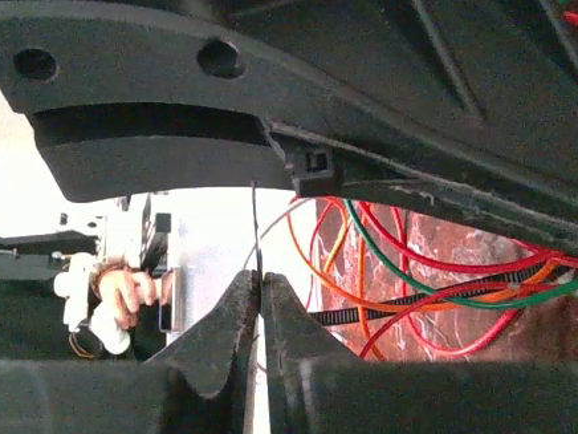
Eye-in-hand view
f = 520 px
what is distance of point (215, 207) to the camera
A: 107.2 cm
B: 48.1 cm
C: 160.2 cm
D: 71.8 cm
B
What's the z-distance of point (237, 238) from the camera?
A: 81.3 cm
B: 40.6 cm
B
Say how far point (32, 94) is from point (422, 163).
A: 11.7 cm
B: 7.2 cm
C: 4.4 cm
B
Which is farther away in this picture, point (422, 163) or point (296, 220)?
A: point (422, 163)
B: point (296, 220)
B
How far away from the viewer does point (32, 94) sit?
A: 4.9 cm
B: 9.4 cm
B
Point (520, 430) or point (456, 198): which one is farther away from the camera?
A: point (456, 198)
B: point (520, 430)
A
